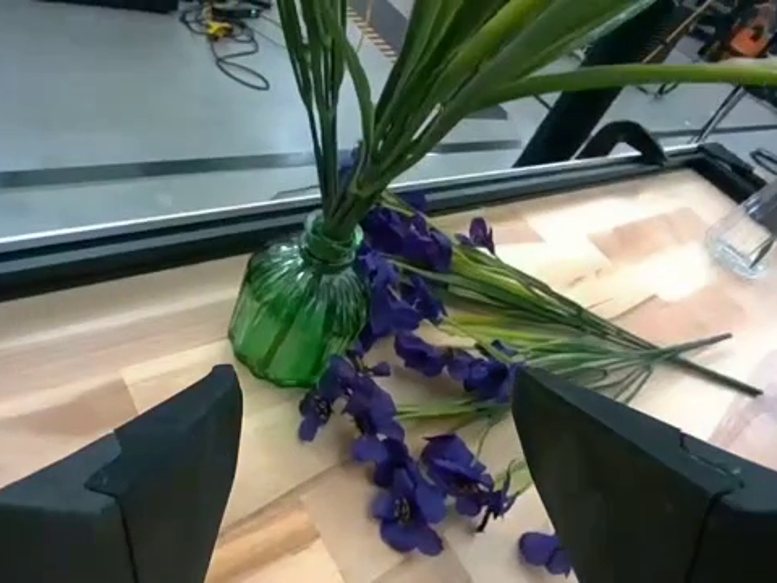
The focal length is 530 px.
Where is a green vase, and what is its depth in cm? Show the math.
Position in the image: (301, 305)
Edges: (276, 382), (326, 233)
Size in pixels = √((326 − 276)² + (382 − 233)²) = 157 px
True size ≈ 7.5 cm
Distance = focal length × true size ÷ size in pixels = 530 × 7.5 ÷ 157 = 25.3 cm
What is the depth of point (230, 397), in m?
0.09
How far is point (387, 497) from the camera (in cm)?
23.0
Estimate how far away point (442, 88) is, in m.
0.16
